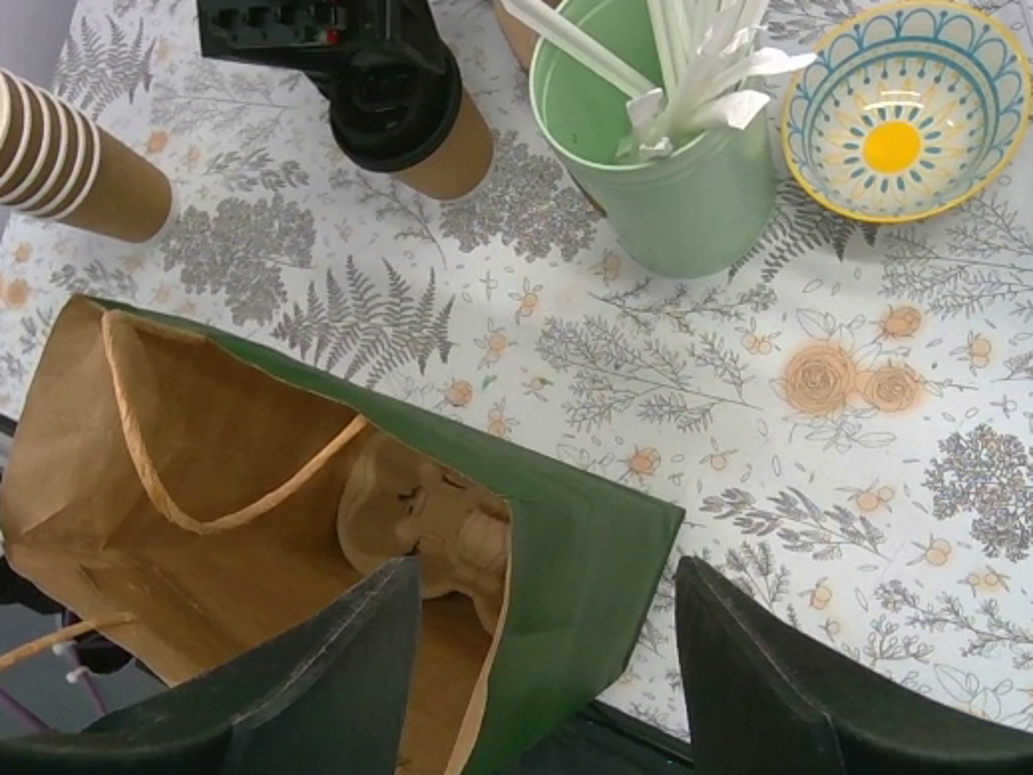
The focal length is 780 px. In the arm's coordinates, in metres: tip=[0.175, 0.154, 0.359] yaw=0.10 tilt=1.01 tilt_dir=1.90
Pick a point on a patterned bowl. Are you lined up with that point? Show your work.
Patterned bowl: pixel (906, 116)
Spot straight below the gripper: (748, 562)
Offset right in the picture ~ 0.099 m
Offset up in the picture ~ 0.259 m
Picture right, in the arm's axes = (cos(yaw), sin(yaw)) = (cos(0.10), sin(0.10)) = (0.995, 0.100)
Picture up, in the arm's axes = (-sin(yaw), cos(yaw)) = (-0.100, 0.995)
Move = offset right * picture right + offset up * picture up = 0.099 * (0.995, 0.100) + 0.259 * (-0.100, 0.995) = (0.073, 0.268) m
New position = tip + move = (0.175, 0.154) + (0.073, 0.268) = (0.248, 0.422) m
Length of the move = sqrt(0.073**2 + 0.268**2) = 0.278 m
Lined up (within 0.02 m)? 0.278 >= 0.02, so no
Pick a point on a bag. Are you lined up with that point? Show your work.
Bag: pixel (235, 425)
Spot straight below the gripper: (748, 562)
Offset right in the picture ~ -0.238 m
Offset up in the picture ~ 0.071 m
Picture right, in the arm's axes = (cos(yaw), sin(yaw)) = (cos(0.10), sin(0.10)) = (0.995, 0.100)
Picture up, in the arm's axes = (-sin(yaw), cos(yaw)) = (-0.100, 0.995)
Move = offset right * picture right + offset up * picture up = -0.238 * (0.995, 0.100) + 0.071 * (-0.100, 0.995) = (-0.244, 0.047) m
New position = tip + move = (0.175, 0.154) + (-0.244, 0.047) = (-0.069, 0.201) m
Length of the move = sqrt((-0.244)**2 + 0.047**2) = 0.248 m
Lined up (within 0.02 m)? 0.248 >= 0.02, so no
